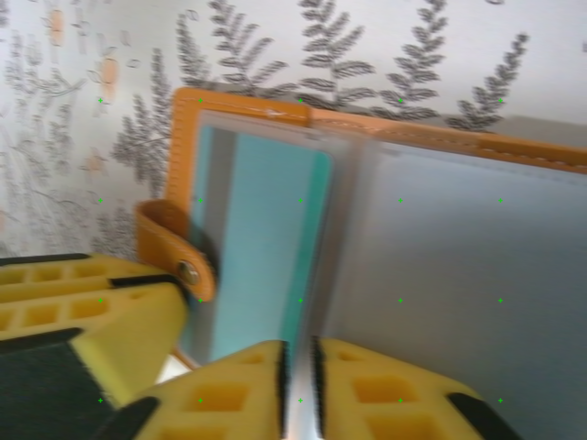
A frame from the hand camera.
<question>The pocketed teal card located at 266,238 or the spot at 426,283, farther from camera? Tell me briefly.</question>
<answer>I'd go with the pocketed teal card located at 266,238.</answer>
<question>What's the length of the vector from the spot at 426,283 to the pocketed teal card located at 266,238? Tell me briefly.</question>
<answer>I'd say 4.5 cm.</answer>
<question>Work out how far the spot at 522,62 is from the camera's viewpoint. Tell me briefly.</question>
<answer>The depth is 7.2 cm.</answer>
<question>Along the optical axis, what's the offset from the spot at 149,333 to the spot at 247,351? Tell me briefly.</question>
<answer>Close to -2.9 cm.</answer>
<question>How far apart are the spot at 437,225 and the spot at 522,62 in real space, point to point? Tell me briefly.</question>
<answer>3.9 cm</answer>
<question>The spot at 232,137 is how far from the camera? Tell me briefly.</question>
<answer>Approximately 10.6 cm.</answer>
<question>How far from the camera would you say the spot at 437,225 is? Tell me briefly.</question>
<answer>That's 6.8 cm.</answer>
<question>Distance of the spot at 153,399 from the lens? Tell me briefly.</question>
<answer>6.3 cm, roughly.</answer>
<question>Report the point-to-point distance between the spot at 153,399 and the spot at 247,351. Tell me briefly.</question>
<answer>Approximately 2.4 cm.</answer>
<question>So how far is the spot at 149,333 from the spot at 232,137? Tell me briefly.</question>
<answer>It comes to 6.6 cm.</answer>
